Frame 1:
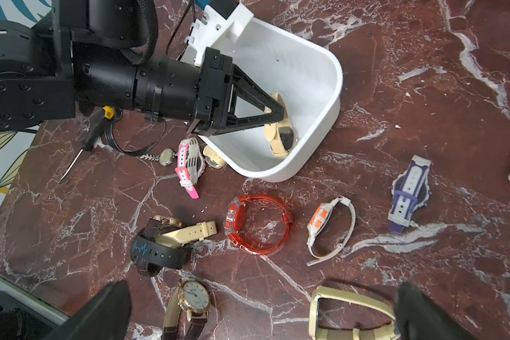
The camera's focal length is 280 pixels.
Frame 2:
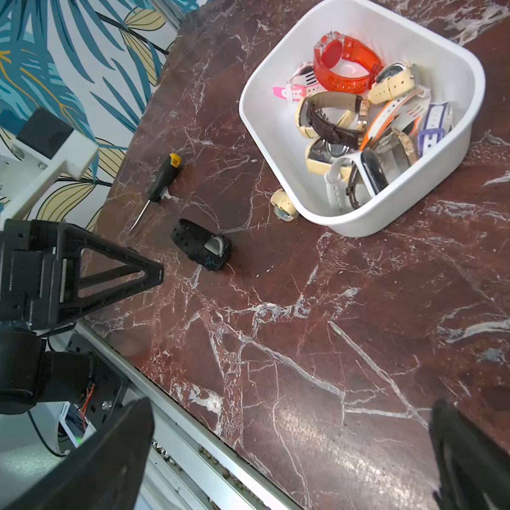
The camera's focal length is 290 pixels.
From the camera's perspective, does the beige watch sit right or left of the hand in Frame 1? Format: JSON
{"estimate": "right"}
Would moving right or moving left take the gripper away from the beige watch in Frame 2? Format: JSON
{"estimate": "left"}
